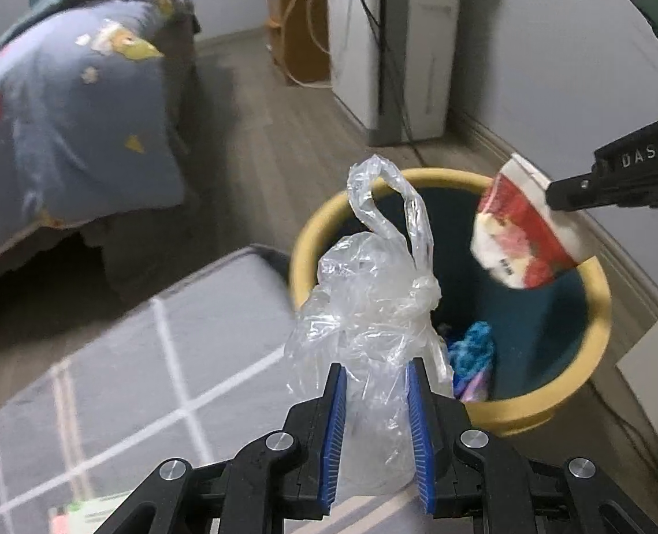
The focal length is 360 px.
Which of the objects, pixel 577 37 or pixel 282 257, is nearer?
pixel 282 257

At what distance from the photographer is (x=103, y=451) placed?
8.34 inches

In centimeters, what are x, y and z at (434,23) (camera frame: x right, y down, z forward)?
(23.1, -59.9, 69.0)

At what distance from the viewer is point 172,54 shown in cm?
97.6

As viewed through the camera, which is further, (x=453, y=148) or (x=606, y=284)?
(x=453, y=148)

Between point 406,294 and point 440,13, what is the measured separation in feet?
2.818

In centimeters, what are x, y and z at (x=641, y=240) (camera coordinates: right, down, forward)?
(55.4, -5.8, 45.5)

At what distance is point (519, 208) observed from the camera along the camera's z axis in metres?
0.222

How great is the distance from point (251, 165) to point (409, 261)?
33.28 inches

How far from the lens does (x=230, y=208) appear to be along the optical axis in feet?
2.572

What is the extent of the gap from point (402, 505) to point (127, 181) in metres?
0.553

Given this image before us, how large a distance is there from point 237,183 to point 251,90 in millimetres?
747

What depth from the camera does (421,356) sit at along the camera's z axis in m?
0.123

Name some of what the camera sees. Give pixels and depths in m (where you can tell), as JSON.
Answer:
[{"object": "bin", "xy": [598, 320], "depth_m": 0.209}, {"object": "knotted clear plastic bag", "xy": [379, 297]}, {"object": "cup", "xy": [523, 234], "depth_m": 0.220}, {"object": "grey checked rug", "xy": [148, 366], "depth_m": 0.260}]

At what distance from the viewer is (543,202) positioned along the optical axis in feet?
0.660

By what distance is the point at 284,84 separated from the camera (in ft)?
4.499

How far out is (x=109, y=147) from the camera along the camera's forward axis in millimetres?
445

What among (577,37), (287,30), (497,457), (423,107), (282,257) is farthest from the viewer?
(287,30)
